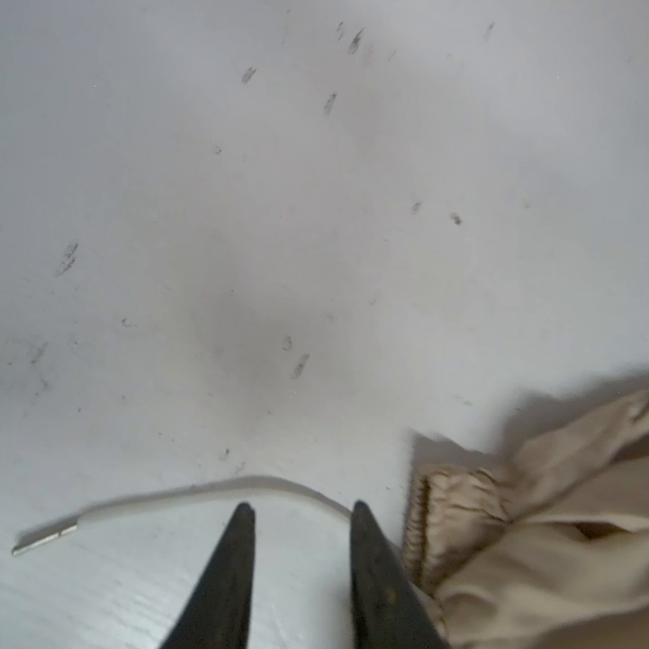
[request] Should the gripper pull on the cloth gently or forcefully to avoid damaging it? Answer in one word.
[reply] Gently
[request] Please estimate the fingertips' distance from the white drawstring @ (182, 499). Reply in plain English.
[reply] That's about 7.0cm.
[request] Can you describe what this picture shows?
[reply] A pale cord with a metal tip and a bunched piece of tan fabric lie on a scuffed white surface, with two dark gripper fingers at the bottom edge.
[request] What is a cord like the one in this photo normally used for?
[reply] Tightening a garment or bag
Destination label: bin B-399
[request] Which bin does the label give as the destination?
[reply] The label gives bin B-399.
